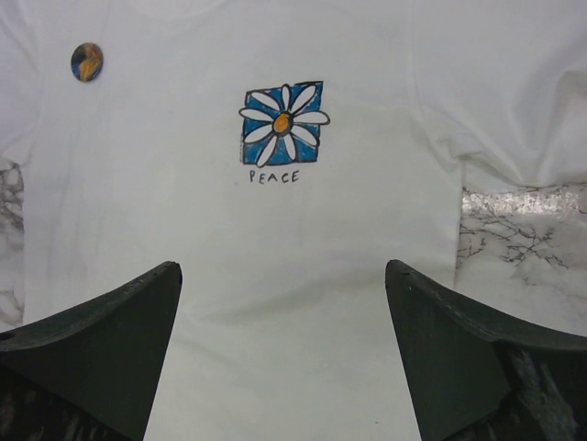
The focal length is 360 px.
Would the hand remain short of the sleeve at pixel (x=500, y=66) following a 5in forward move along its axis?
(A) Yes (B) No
A

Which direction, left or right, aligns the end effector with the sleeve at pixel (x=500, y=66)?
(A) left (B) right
B

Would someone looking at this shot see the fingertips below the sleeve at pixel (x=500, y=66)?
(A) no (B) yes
B

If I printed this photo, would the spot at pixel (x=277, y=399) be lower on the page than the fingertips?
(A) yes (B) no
A

